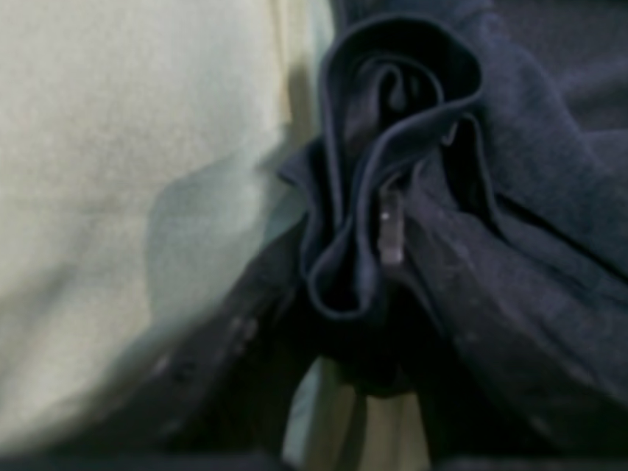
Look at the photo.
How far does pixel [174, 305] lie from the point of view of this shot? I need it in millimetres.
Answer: about 106 mm
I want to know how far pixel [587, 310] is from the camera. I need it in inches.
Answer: about 4.8 in
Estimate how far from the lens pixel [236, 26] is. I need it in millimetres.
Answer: about 113 mm
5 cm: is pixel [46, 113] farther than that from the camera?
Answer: yes
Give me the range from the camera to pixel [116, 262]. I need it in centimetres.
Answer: about 10.4 cm
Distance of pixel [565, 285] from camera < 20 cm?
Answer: yes
